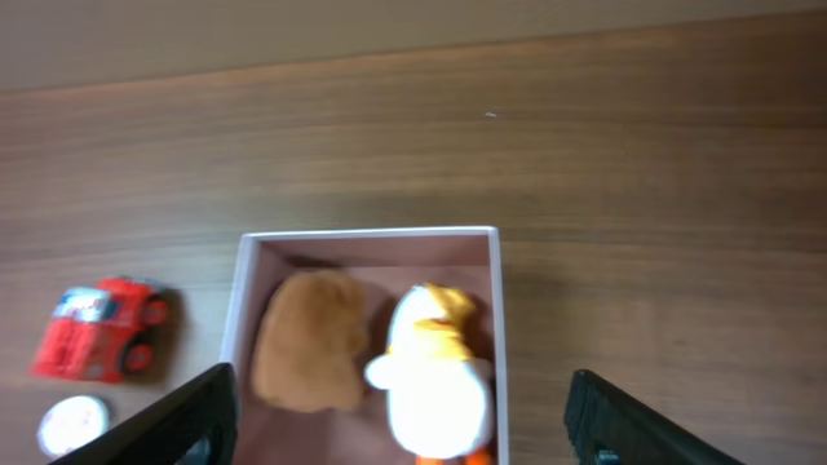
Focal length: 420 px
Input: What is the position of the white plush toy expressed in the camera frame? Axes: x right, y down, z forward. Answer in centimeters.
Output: (1.4, 10.0, 29.5)
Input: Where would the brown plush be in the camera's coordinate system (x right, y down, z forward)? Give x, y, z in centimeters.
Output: (-7.0, 7.9, 30.1)
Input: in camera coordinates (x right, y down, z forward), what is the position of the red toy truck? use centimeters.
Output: (-26.5, 9.9, 35.0)
